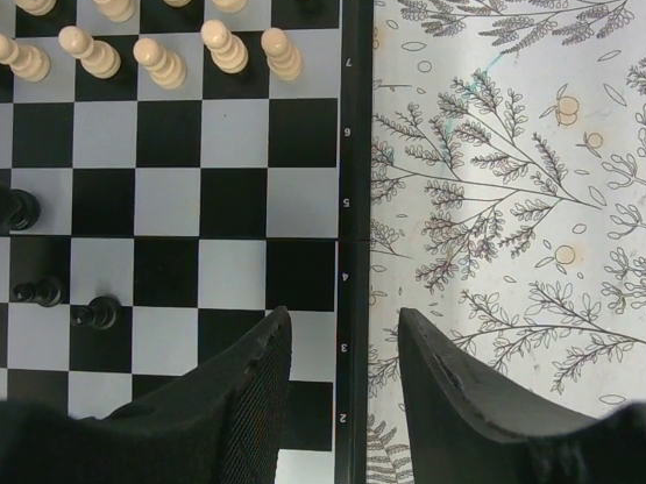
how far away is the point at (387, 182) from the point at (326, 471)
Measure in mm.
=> ~137 mm
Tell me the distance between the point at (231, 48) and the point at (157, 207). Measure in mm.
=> 79 mm or so.
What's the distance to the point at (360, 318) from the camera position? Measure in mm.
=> The depth is 225 mm.
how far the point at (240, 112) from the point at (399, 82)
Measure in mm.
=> The distance is about 77 mm.
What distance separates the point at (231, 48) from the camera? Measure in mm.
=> About 224 mm.
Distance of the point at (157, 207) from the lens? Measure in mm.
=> Around 239 mm.
